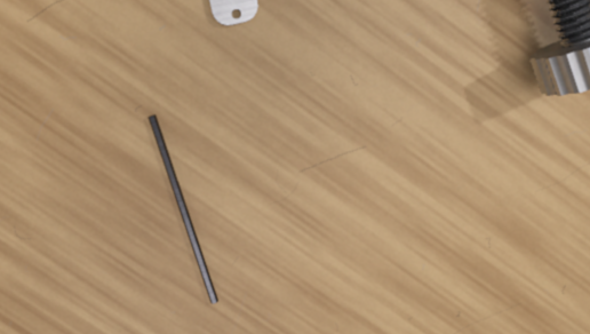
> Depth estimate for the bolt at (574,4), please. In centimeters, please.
22.0cm.
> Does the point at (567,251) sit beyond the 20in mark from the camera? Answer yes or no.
No.
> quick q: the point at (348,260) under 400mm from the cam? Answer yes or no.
Yes.
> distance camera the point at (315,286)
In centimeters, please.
25.2cm.
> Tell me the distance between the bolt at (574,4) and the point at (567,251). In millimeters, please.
106mm.
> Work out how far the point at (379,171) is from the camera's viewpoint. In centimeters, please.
24.6cm.
